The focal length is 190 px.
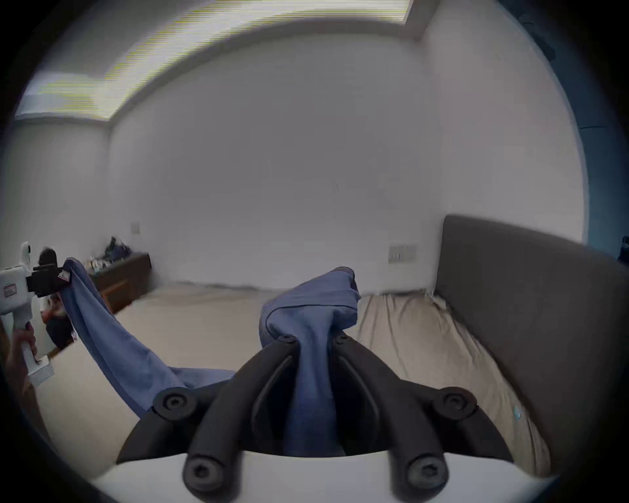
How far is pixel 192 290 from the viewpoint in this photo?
1126 millimetres

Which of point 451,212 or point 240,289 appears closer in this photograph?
point 451,212

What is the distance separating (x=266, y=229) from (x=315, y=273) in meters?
0.397

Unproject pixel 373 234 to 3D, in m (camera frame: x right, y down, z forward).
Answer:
(0.334, -0.097, 1.015)

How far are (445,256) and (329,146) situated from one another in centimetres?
90.3

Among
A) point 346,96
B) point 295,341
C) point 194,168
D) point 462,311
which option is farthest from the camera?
point 194,168

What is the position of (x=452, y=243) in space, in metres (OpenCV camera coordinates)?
(0.739, -0.047, 0.823)

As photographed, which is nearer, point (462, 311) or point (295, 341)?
point (295, 341)

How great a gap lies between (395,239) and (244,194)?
36.52 inches

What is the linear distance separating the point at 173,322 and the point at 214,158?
100.2cm

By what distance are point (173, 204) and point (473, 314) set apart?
193.4cm

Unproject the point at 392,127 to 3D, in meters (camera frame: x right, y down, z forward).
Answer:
(0.444, -0.707, 0.845)

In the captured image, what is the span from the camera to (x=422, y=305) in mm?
898

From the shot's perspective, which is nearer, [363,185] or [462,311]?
[462,311]

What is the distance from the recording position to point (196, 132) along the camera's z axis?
0.954m

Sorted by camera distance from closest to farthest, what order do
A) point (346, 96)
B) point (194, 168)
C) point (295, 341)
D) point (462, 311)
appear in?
point (295, 341) → point (462, 311) → point (346, 96) → point (194, 168)

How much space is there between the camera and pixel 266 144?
3.111ft

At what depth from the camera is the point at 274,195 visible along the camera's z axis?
40.18 inches

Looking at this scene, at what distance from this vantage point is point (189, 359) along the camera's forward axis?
543 mm

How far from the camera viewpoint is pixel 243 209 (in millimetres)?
1059

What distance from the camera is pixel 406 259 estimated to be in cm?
102.7

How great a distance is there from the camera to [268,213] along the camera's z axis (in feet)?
3.445

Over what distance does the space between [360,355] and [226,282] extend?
51.37 inches
